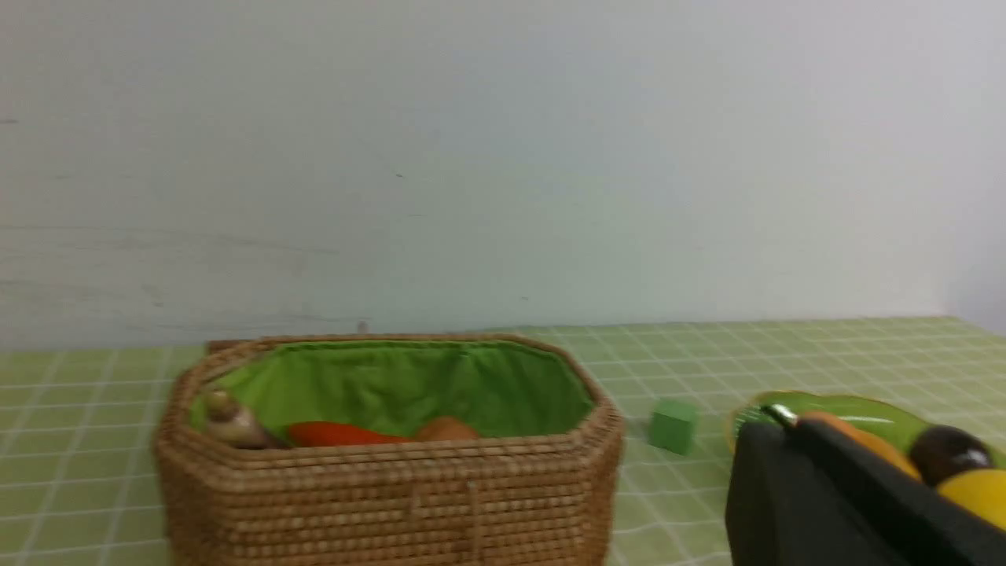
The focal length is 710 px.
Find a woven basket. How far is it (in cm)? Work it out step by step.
Location: (497, 501)
Opposite edges: (154, 450), (621, 450)
Apparent size = 621 - 154 = 467 px
Actual size ≈ 25.3 cm
Depth = focal length * actual size / apparent size = 710 * 25.3 / 467 = 38.5 cm
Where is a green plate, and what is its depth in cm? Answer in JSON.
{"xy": [871, 415], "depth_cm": 64.7}
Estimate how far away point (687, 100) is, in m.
0.804
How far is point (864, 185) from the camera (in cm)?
91.6
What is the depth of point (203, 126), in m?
0.671
